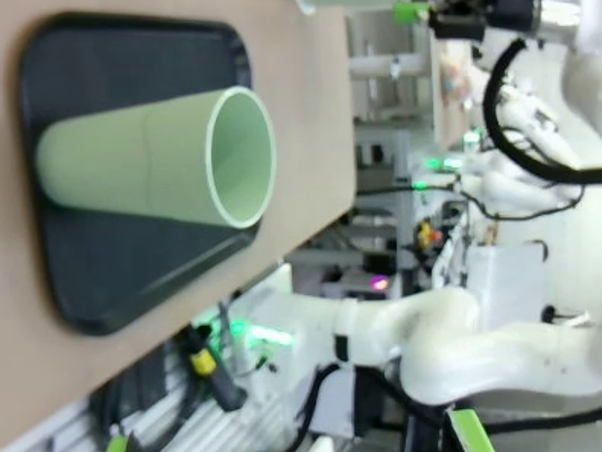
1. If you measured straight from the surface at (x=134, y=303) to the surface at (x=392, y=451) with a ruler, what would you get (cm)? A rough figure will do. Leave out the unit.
410
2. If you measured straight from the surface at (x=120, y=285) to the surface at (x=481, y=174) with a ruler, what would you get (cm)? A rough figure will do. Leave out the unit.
202
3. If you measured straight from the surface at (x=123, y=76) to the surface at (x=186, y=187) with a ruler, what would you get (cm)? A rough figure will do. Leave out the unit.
20
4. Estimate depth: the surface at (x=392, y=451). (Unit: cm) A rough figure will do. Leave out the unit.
410
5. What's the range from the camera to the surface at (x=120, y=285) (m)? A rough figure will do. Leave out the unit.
0.47
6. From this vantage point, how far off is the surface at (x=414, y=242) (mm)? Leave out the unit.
2311
